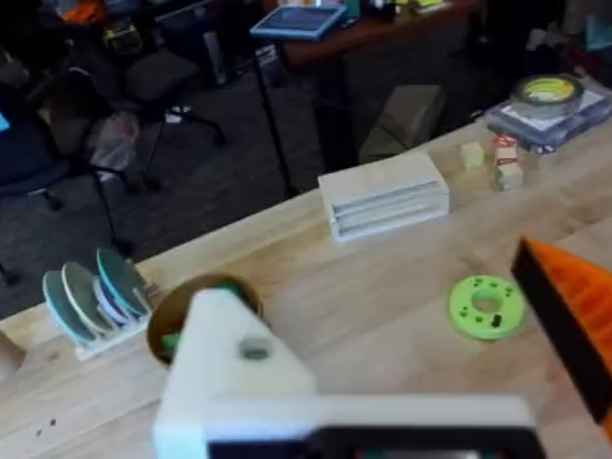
> Tell which is farther away: pixel x=228, y=207 or pixel x=560, y=172. Tell me briefly.
Farther: pixel x=228, y=207
> Can you tell me whether pixel x=459, y=75 or the bare cream-white holder at x=109, y=341 is closer to the camera? Tell me briefly.
That's the bare cream-white holder at x=109, y=341.
> From the camera, how far is pixel x=109, y=188? (in m) Tell me briefly.
Approximately 2.66 meters.
